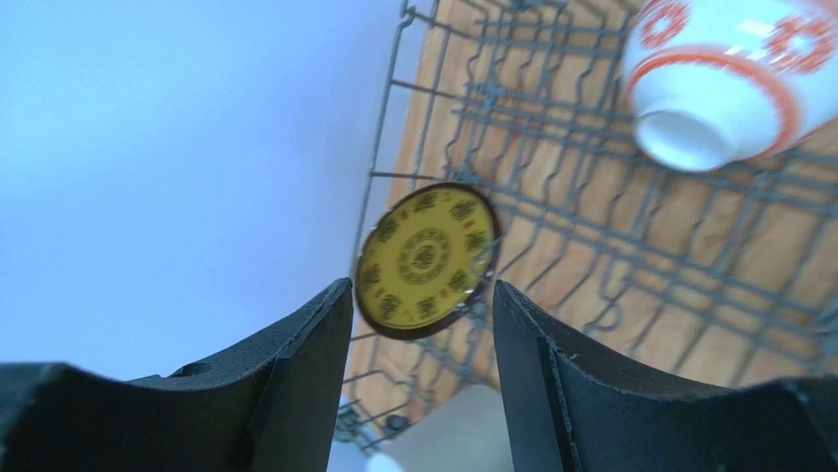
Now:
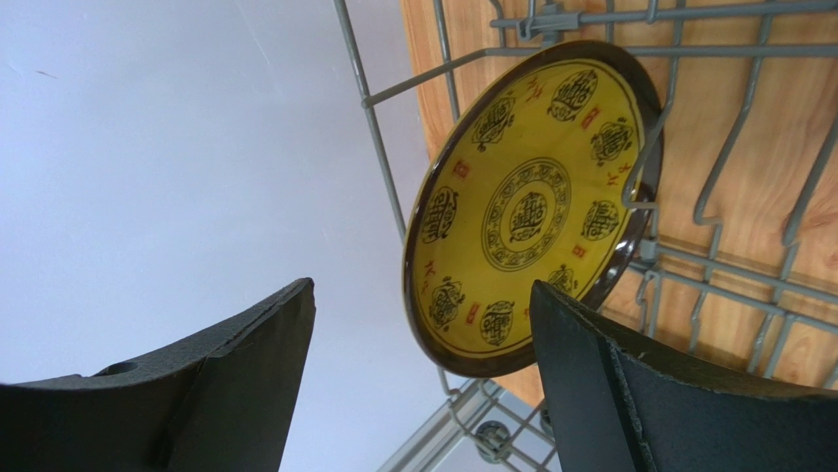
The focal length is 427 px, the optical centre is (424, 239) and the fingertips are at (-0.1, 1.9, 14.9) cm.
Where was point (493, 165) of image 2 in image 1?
[418, 221]
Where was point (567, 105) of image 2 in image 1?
[460, 212]
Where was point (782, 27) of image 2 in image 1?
[548, 216]
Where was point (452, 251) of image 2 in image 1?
[384, 252]
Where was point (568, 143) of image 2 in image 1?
[455, 231]
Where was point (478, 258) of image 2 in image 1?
[393, 263]
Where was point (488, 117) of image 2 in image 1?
[423, 198]
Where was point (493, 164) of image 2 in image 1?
[418, 221]
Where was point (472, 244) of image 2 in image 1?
[393, 254]
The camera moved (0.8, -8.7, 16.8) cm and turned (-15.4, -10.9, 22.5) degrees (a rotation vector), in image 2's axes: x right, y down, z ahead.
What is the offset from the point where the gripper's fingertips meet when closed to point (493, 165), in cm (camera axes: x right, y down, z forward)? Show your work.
Match in image 1: (418, 221)
Lens distortion: small
Without the rotation = (418, 221) rotated by (15.4, 10.9, -22.5) degrees = (470, 91)
Disparity in y = 91 - 165 = -74 px
Pixels from centre = 91 - 239 = -148 px
Depth = (focal length × move down - pixels from centre × move ahead) / disparity = (427 × (-8.7) - (-148) × 16.8) / (-74) = (-3714.9 - (-2486.4)) / (-74) = -1228.5 / (-74) = 16.6 cm
Right of the camera = (x - centre x) × depth / focal length = (493 - 424) × 16.6 / 427 = 2.7 cm
Down from the camera = (y - centre y) × depth / focal length = (165 - 239) × 16.6 / 427 = -2.9 cm
From the fingertips = (right, down, depth) - fingertips = (2.7, -2.9, 16.6) - (-0.1, 1.9, 14.9) = (2.8, -4.8, 1.7) cm
Between the fingers? no
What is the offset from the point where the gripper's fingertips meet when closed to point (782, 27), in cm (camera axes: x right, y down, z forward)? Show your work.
Match in image 1: (548, 216)
Lens distortion: small
Without the rotation = (548, 216) rotated by (15.4, 10.9, -22.5) degrees = (607, 21)
Disparity in x = 607 - 782 = -175 px
Pixels from centre = 607 - 424 = 183 px
Depth = (focal length × move right - pixels from centre × move ahead) / disparity = (427 × 0.8 - 183 × 16.8) / (-175) = (341.6 - 3074.4) / (-175) = -2732.8 / (-175) = 15.6 cm
Right of the camera ≈ 13.2 cm
Down from the camera ≈ -7.9 cm
From the fingertips = (right, down, depth) - fingertips = (13.2, -7.9, 15.6) - (-0.1, 1.9, 14.9) = (13.3, -9.8, 0.7) cm
Between the fingers? no
